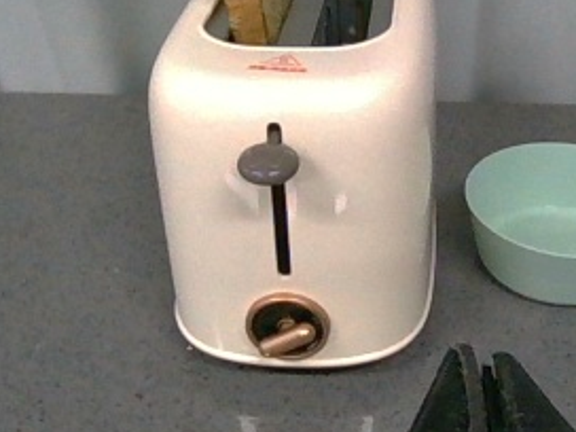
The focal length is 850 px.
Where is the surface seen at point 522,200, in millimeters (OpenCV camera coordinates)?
(151, -10, 532)

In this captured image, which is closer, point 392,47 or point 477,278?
point 392,47

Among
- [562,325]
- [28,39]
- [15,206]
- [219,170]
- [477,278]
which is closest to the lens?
[219,170]

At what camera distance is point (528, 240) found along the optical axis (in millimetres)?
513

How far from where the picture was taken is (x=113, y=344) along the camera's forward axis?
46.2cm

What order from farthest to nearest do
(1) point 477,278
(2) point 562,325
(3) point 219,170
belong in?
(1) point 477,278
(2) point 562,325
(3) point 219,170

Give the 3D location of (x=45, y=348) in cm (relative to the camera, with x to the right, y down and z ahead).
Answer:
(-12.6, 6.9, 46.4)

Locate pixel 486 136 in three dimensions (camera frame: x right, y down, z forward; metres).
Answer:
(0.154, -0.062, 0.644)

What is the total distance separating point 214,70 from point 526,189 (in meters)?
0.26

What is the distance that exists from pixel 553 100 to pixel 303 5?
33.3cm

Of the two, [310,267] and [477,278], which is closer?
[310,267]

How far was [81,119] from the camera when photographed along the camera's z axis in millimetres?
693

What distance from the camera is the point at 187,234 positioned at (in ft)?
1.28

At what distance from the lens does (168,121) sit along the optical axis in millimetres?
364

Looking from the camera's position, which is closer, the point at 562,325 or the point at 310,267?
the point at 310,267

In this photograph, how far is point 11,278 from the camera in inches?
20.37

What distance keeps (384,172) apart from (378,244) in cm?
3.7

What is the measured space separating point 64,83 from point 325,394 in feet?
1.35

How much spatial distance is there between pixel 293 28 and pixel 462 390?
1.113 ft

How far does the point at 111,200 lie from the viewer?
587 millimetres

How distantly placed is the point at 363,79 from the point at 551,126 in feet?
1.17

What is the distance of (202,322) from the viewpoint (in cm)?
41.9

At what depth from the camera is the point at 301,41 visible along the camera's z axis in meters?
0.39
